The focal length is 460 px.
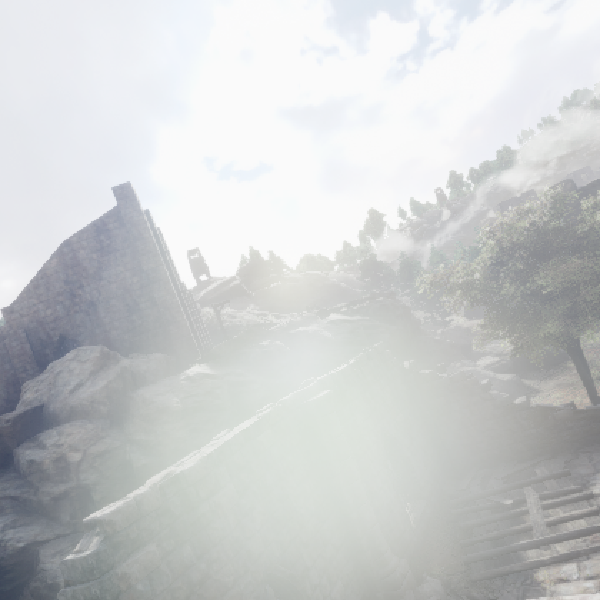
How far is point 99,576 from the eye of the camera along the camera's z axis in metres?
6.62

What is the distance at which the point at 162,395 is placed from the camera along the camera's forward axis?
21.9 meters

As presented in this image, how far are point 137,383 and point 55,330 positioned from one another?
30.8ft

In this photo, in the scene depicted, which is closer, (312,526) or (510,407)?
(312,526)

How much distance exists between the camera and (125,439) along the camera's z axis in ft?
69.1

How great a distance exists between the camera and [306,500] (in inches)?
449

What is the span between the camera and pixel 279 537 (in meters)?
10.0

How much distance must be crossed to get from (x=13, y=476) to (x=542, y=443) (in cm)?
2354

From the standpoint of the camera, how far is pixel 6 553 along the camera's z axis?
1764 cm

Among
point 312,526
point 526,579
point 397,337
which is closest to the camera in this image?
point 312,526

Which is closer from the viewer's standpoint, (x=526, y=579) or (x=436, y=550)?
(x=526, y=579)

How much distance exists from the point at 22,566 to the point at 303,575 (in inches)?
562

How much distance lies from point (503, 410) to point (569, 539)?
7.06 m

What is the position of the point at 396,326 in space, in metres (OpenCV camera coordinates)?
(6.79, 2.00, 32.32)

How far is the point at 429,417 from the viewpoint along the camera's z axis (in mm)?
20836

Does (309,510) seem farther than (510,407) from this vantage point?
No

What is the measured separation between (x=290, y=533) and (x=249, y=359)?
1618 cm

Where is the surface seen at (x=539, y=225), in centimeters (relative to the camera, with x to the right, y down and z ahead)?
(1144, -350, 2218)

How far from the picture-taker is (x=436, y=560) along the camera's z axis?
47.5ft

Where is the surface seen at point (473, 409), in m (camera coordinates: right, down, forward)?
(7.67, 4.91, 20.16)

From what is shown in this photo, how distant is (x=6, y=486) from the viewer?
65.9ft

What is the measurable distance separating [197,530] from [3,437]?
59.3ft

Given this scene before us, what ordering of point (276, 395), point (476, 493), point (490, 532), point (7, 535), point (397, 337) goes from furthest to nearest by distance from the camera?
1. point (397, 337)
2. point (276, 395)
3. point (7, 535)
4. point (476, 493)
5. point (490, 532)
